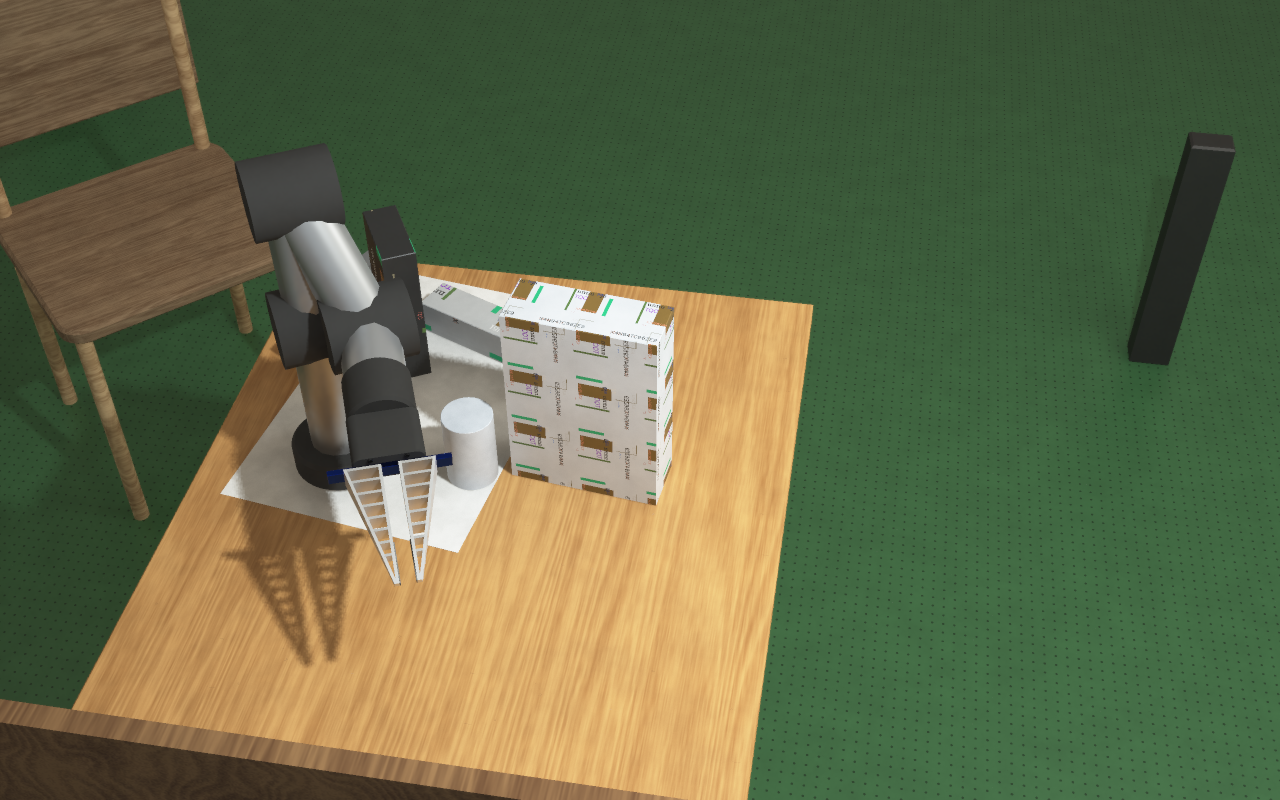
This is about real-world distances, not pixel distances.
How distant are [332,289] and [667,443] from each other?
0.39m

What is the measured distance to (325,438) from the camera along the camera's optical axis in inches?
63.47

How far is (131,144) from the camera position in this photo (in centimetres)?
370.8

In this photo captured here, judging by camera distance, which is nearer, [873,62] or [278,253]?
[278,253]

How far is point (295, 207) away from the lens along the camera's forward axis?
1425 mm

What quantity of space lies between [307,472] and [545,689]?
37.9 centimetres

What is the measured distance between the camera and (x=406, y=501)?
1374mm

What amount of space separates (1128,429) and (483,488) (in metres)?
1.75

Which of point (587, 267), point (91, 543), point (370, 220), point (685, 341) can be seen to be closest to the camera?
point (370, 220)

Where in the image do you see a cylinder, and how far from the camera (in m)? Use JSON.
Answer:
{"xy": [470, 443], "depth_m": 1.589}

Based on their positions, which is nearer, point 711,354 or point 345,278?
point 345,278

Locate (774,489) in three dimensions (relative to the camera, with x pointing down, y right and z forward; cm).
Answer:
(9.7, 14.5, 163.8)

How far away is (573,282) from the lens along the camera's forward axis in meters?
1.90

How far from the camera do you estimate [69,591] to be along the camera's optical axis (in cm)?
268.0

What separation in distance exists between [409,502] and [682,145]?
2.45m

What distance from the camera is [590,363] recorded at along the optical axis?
1507mm

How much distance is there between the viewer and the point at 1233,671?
100.28 inches

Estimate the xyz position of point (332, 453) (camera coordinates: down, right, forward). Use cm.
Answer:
(5.7, -33.0, 162.6)
